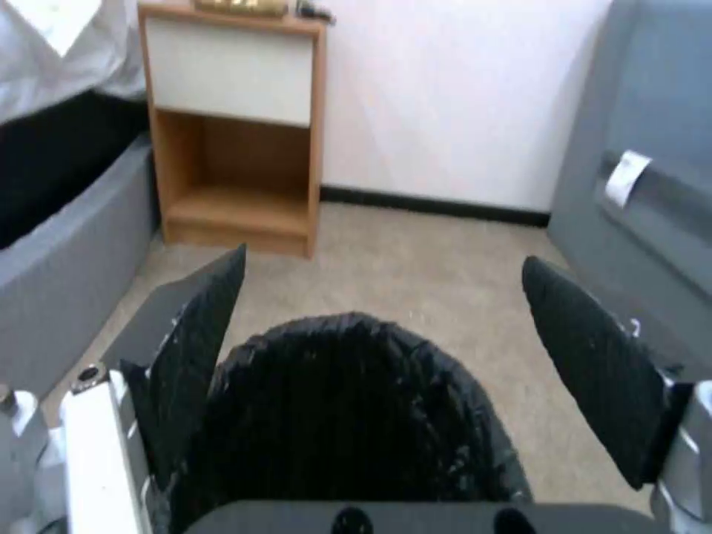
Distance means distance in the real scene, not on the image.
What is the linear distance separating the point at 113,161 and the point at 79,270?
10.41 inches

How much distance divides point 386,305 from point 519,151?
68.8cm

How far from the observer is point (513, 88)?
3.754ft

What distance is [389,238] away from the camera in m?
1.13

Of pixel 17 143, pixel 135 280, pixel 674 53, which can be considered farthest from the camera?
pixel 674 53

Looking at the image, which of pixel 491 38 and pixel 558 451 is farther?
pixel 491 38

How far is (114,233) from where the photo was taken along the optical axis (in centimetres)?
75.1

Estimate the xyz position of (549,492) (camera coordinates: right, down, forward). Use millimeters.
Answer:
(305, 269, 572)

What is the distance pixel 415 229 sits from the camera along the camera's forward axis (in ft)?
3.90

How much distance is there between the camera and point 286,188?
113.6 cm

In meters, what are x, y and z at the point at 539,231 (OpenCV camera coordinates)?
(0.654, -0.095, 1.301)

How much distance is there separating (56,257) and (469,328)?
808 millimetres

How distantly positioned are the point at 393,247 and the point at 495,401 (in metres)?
0.48

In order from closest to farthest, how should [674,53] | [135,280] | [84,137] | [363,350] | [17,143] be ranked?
1. [363,350]
2. [17,143]
3. [84,137]
4. [135,280]
5. [674,53]

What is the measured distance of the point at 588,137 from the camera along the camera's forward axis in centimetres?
109.3

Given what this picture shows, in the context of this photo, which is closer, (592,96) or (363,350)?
(363,350)

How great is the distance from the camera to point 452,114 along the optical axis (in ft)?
3.85

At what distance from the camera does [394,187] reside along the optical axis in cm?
126.0

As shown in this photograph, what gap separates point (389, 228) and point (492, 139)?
415 mm

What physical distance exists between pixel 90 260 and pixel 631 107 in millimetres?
1366

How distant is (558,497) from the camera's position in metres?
0.57

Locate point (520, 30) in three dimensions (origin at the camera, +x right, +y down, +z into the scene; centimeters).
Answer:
(48.7, -53.0, 108.0)

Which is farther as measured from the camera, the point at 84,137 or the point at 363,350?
the point at 84,137
